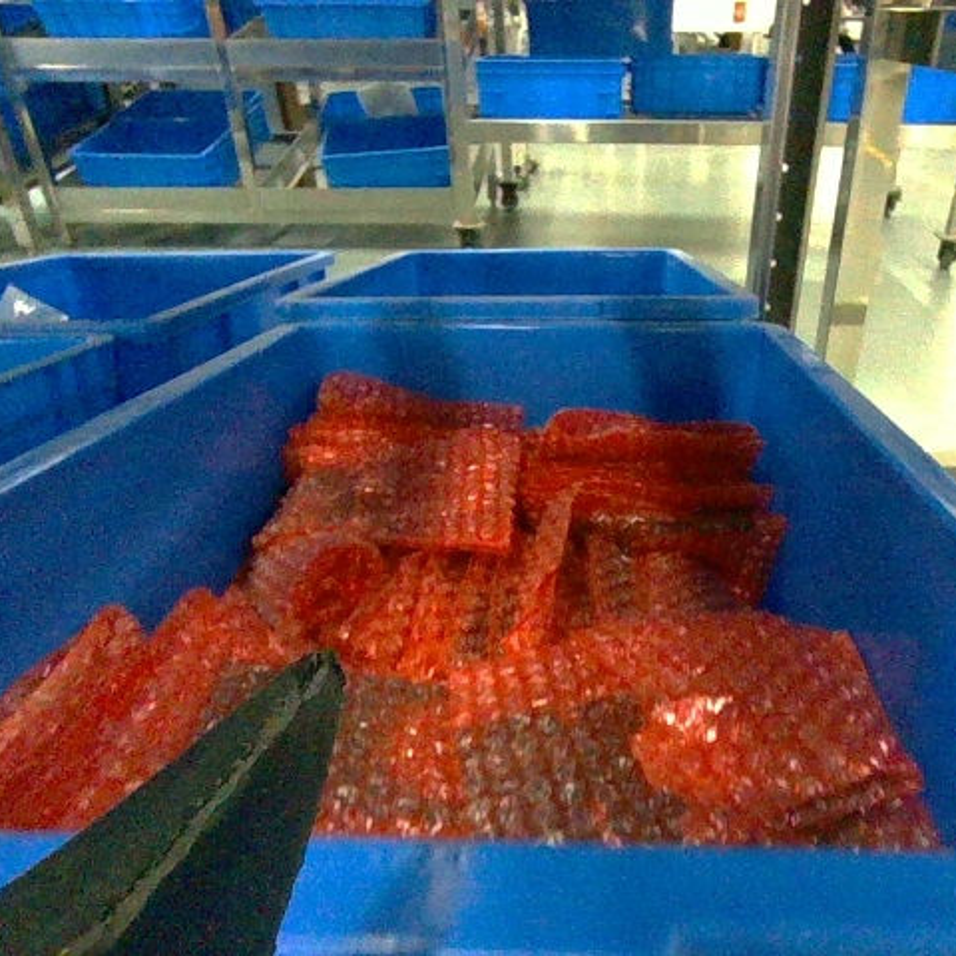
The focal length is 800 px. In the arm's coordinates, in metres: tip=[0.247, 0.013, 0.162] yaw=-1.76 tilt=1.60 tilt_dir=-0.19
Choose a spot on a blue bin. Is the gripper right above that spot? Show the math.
Blue bin: pixel (140, 508)
Where the gripper would land: (641, 910)
Offset right in the picture: about -0.209 m
Offset up in the picture: about 0.227 m
Picture right, in the arm's axes = (cos(yaw), sin(yaw)) = (cos(-1.76), sin(-1.76)) = (-0.188, -0.982)
Picture up, in the arm's axes = (-sin(yaw), cos(yaw)) = (0.982, -0.188)
Move = offset right * picture right + offset up * picture up = -0.209 * (-0.188, -0.982) + 0.227 * (0.982, -0.188) = (0.262, 0.163) m
Target = tip + move = (0.247, 0.013) + (0.262, 0.163) = (0.509, 0.176) m
Length of the move = sqrt(0.262^2 + 0.163^2) = 0.309 m
Lined up (within 0.02 m)? 0.309 >= 0.02, so no
